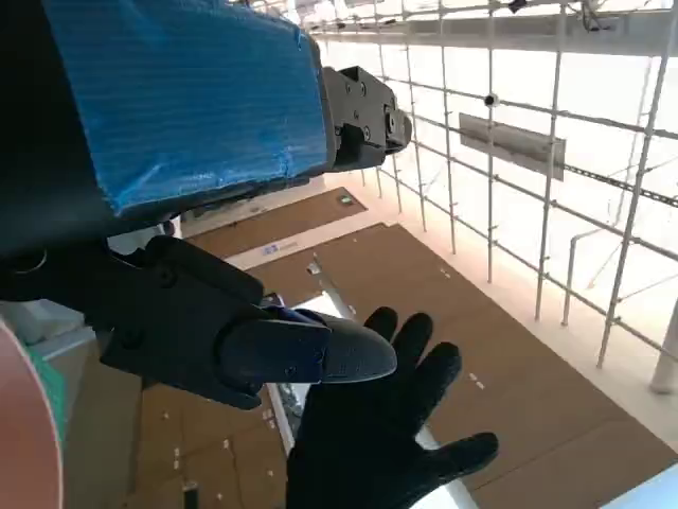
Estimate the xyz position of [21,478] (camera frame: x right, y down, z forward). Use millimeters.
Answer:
(-214, 150, 279)

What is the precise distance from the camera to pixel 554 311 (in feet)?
9.760

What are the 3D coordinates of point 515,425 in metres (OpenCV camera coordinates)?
(0.921, 0.874, 2.138)

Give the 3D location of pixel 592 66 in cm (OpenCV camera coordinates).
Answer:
(145.9, -109.1, 235.2)

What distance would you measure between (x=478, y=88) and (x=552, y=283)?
1584mm

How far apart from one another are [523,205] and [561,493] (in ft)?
6.515

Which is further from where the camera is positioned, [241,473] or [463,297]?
[463,297]

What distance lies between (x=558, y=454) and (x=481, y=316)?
101.4 centimetres

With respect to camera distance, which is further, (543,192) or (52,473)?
(543,192)

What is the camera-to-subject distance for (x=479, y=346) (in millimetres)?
2617

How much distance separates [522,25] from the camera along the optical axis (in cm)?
256.2

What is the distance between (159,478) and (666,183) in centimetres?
309.9

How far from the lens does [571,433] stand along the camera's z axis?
6.808ft

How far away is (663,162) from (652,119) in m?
0.245

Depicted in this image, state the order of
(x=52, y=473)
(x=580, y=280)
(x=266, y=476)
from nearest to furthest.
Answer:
(x=52, y=473) → (x=266, y=476) → (x=580, y=280)

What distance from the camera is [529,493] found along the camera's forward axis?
1861mm

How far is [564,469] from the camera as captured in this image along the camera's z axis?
1.931 m

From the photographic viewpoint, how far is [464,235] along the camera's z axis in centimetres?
381.8

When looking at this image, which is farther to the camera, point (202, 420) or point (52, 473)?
point (202, 420)

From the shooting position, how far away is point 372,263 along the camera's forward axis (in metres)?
3.543

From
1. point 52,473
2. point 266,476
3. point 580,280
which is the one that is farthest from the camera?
point 580,280

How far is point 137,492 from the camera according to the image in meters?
2.081

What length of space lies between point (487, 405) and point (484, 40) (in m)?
2.404
